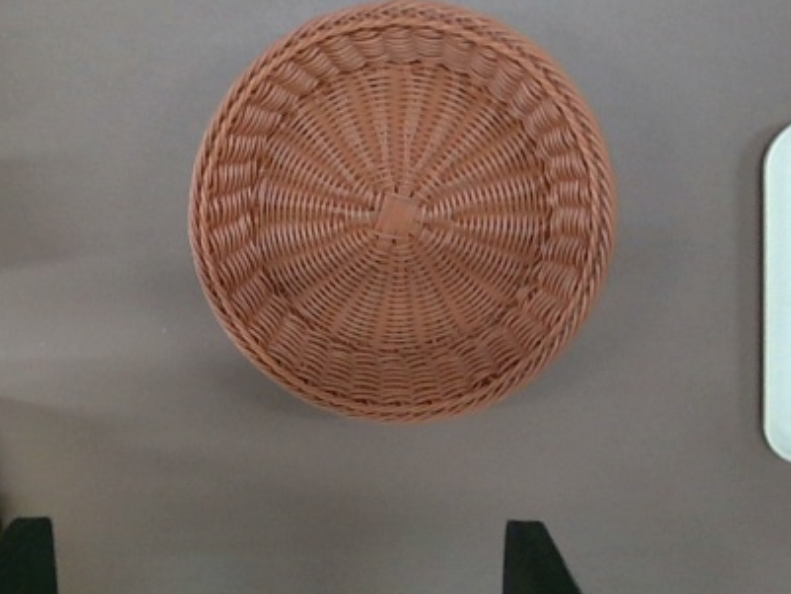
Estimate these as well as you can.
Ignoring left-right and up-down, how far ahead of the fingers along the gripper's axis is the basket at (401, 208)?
42.1 cm
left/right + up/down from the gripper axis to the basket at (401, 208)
Right: 5.8 cm and up: 4.2 cm
